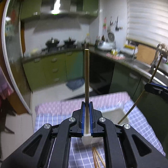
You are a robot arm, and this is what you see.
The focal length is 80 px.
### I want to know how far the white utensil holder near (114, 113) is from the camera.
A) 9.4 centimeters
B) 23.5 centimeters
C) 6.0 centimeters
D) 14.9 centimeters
B)

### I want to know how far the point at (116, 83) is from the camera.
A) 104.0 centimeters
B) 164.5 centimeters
A)

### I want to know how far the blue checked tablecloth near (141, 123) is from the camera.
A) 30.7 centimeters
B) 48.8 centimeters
A)

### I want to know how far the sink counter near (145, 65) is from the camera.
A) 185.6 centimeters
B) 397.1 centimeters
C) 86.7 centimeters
C)

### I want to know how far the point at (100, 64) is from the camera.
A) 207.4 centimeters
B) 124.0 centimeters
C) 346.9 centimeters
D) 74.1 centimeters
B)

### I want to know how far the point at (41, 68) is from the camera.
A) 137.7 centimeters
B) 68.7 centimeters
A)

